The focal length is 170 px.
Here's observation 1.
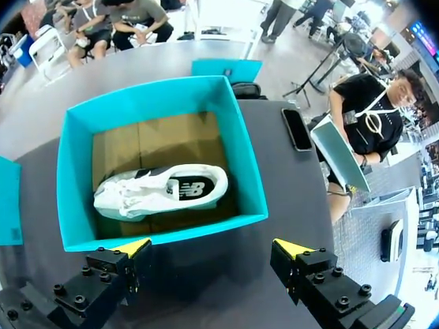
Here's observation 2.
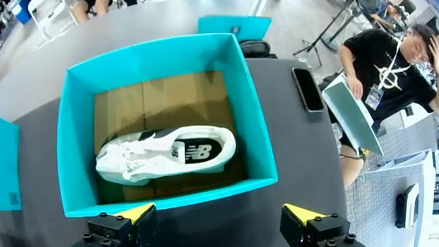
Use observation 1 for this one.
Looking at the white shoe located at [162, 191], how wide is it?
~8.0 centimeters.
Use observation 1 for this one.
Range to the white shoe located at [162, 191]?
~27.8 centimeters.
